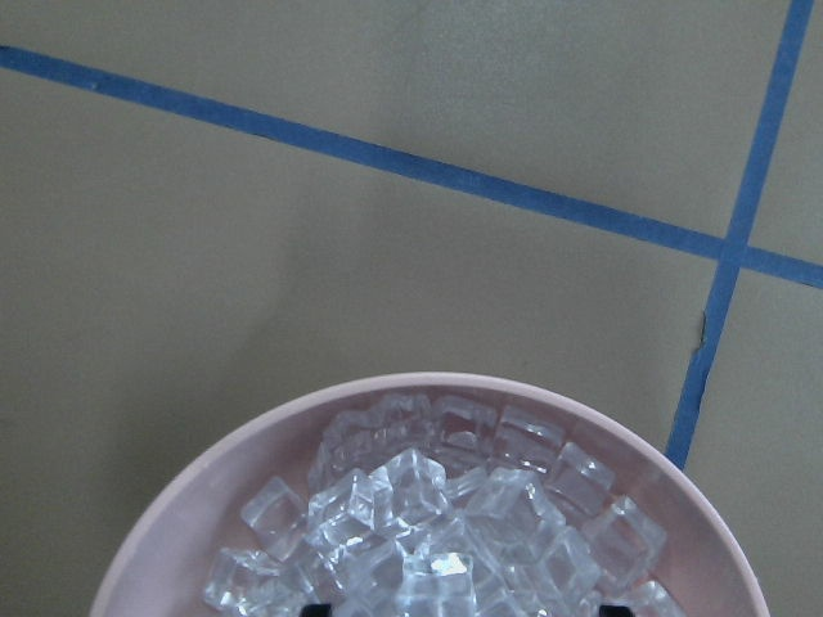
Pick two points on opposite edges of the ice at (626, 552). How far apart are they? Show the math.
Physical span ≈ 2.7 cm
Endpoints: (597, 517), (644, 574)
Apparent span = √((644 - 597)² + (574 - 517)²) = 74 px
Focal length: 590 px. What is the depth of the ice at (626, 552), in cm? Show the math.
Distance from the camera = focal length · physical span / apparent span = 590 · 2.7 / 74 = 21.5 cm
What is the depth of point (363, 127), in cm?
26.0
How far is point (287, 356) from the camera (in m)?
0.26
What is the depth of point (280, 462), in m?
0.22
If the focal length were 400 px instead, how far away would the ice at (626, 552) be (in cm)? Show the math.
Distance from the camera = focal length · physical span / apparent span = 400 · 2.7 / 74 = 14.6 cm
